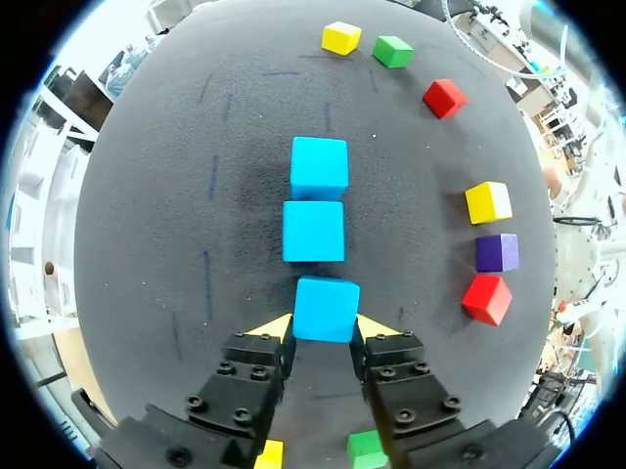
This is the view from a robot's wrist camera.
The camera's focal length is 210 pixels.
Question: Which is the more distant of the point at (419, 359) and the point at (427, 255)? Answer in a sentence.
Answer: The point at (427, 255) is further.

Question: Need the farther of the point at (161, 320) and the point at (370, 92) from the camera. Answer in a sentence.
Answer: My answer is the point at (370, 92).

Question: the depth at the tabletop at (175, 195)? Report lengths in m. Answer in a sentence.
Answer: I'd say 0.123 metres.

